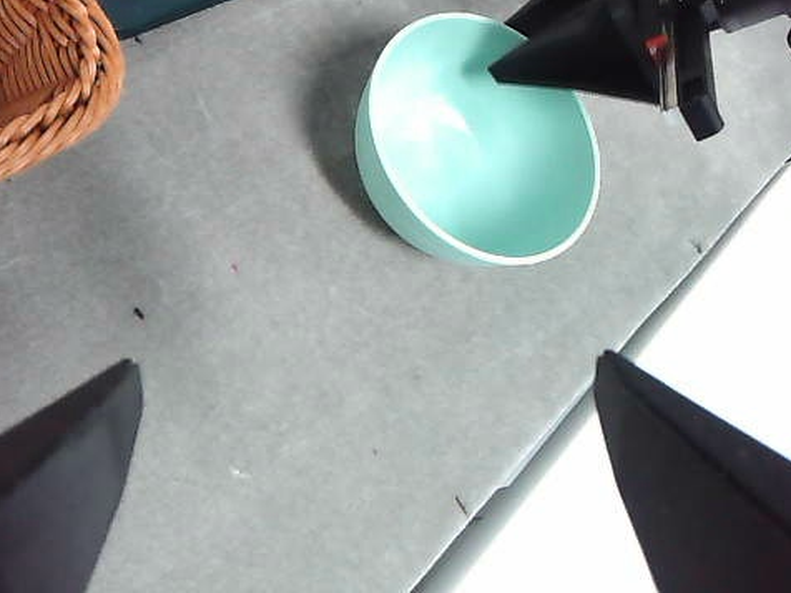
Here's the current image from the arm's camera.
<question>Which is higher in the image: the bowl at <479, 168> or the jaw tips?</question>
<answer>In the image, the bowl at <479, 168> appears higher than the jaw tips.</answer>
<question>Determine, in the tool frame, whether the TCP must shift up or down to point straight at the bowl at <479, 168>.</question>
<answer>Go down.</answer>
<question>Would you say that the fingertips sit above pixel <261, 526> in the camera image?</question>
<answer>Yep.</answer>
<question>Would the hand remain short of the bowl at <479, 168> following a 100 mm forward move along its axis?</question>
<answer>Yep.</answer>
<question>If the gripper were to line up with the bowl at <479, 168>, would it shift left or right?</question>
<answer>Confirmed: right.</answer>
